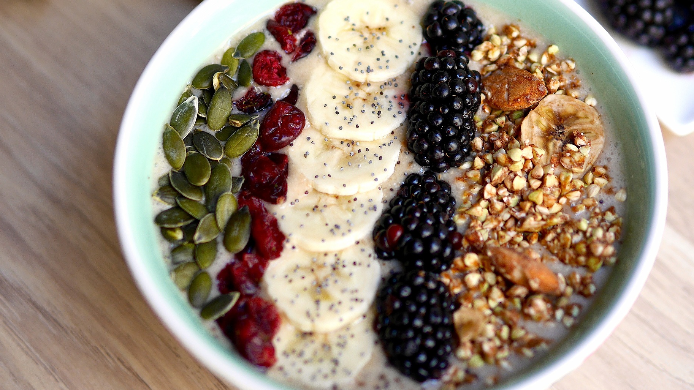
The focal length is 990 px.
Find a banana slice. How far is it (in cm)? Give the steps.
Pixel: (323, 285)
Endpoints: (267, 292), (379, 278)
Apparent size = √((379 - 267)² + (292 - 278)²) = 113 px
True size ≈ 2.9 cm
Distance from the camera = focal length · true size / apparent size = 990 · 2.9 / 113 = 25.4 cm
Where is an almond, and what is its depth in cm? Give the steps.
Pixel: (525, 270)
Endpoints: (489, 251), (560, 290)
Apparent size = √((560 - 489)² + (290 - 251)²) = 81 px
True size ≈ 2.1 cm
Distance from the camera = focal length · true size / apparent size = 990 · 2.1 / 81 = 25.7 cm
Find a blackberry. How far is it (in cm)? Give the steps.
Pixel: (442, 110)
Endpoints: (437, 170), (448, 50)
Apparent size = √((448 - 437)² + (170 - 50)²) = 121 px
True size ≈ 3.2 cm
Distance from the camera = focal length · true size / apparent size = 990 · 3.2 / 121 = 26.2 cm
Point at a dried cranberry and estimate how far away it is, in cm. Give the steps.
Pixel: (257, 332)
Endpoints: (257, 297), (257, 365)
Apparent size = 365 - 297 = 68 px
True size ≈ 1.7 cm
Distance from the camera = focal length · true size / apparent size = 990 · 1.7 / 68 = 24.8 cm
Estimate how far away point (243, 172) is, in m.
0.269
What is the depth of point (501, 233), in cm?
26.0
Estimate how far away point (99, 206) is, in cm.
30.8
